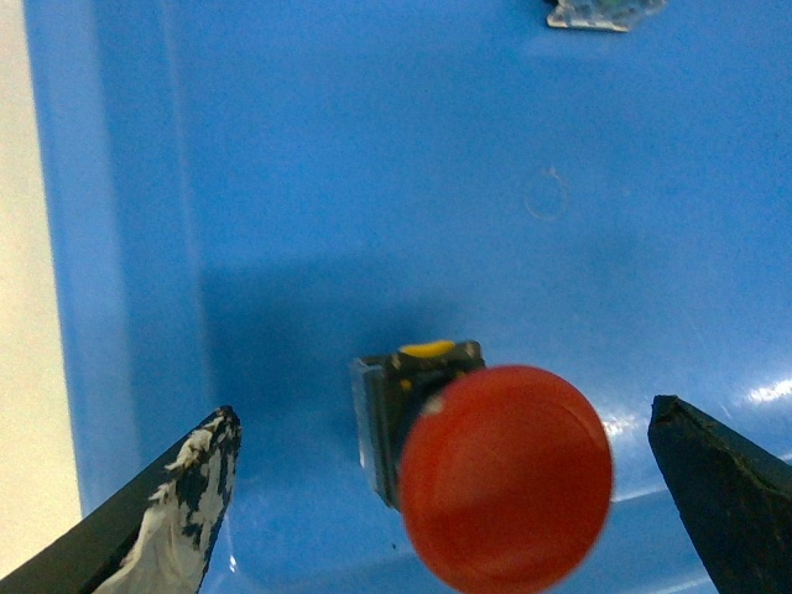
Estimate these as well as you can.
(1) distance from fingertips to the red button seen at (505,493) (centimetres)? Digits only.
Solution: 2.4
